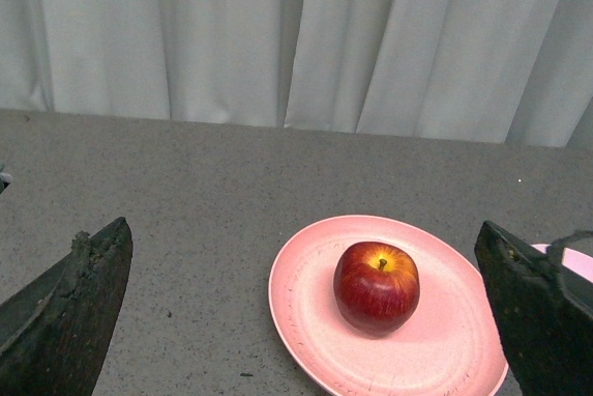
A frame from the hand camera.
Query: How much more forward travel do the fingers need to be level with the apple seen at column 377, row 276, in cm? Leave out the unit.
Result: 18.2
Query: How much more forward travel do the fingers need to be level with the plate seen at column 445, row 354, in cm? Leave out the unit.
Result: 15.6
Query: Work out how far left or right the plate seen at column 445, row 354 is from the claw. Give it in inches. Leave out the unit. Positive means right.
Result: 6.2
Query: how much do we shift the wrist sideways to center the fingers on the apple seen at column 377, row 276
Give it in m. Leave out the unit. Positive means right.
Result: 0.091
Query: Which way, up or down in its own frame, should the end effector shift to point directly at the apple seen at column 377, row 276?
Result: down
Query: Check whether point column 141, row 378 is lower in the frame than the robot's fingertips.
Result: yes
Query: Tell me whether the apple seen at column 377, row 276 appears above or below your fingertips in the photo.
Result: below
